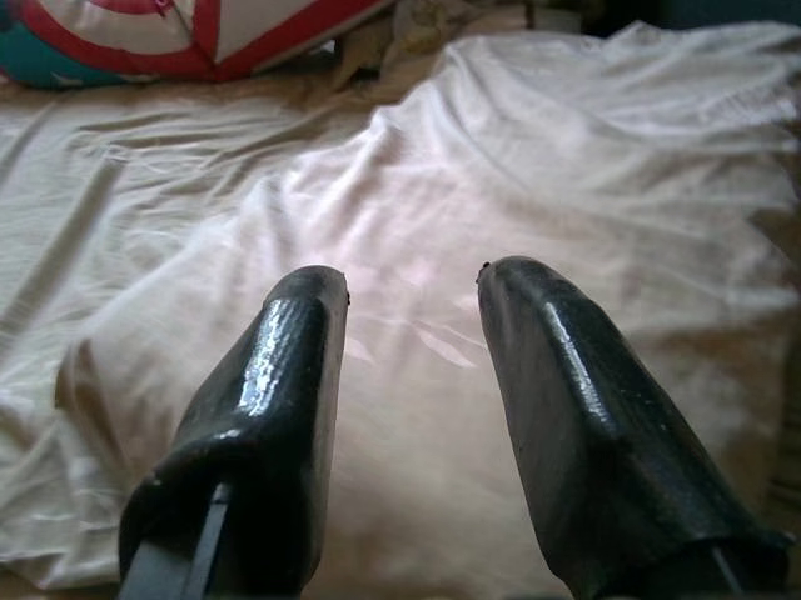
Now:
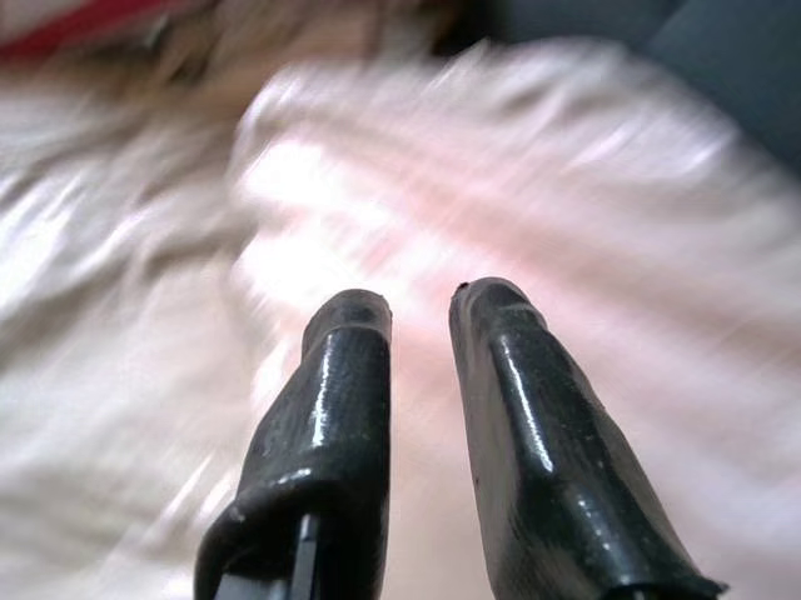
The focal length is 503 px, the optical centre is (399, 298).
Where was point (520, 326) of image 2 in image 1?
on the gripper
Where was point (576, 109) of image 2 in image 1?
out of view
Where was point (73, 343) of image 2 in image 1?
hidden
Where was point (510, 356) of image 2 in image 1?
on the gripper
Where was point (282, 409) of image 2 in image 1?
on the gripper
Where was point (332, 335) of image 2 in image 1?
on the gripper
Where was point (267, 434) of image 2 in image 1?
on the gripper
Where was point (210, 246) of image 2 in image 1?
hidden
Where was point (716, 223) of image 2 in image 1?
out of view
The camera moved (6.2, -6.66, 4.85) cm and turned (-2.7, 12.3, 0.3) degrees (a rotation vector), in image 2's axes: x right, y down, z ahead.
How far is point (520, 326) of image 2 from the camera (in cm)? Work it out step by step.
Same point in image 1: it moves with the camera, so can't triangulate
Depth by eye: about 7.4 cm
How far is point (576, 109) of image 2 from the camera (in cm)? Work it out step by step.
Same point in image 1: out of view, so can't triangulate
Depth by eye: about 39.3 cm
